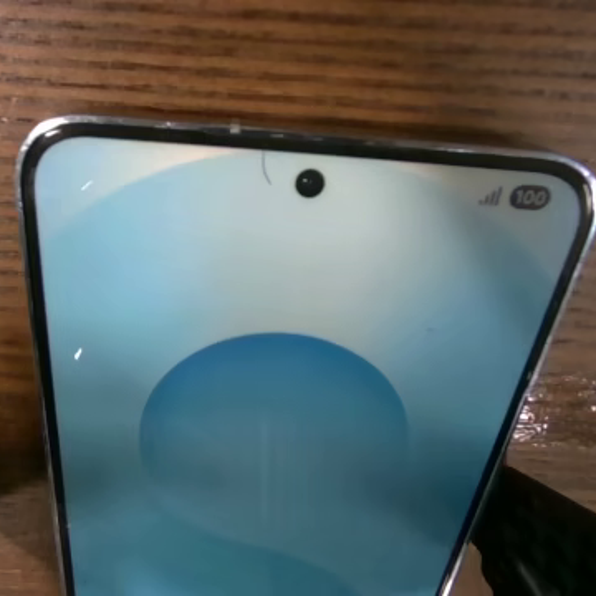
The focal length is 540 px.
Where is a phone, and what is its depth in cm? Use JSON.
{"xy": [298, 287], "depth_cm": 6.9}
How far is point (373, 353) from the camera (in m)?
0.07
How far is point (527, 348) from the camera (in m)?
0.07
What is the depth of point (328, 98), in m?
0.07
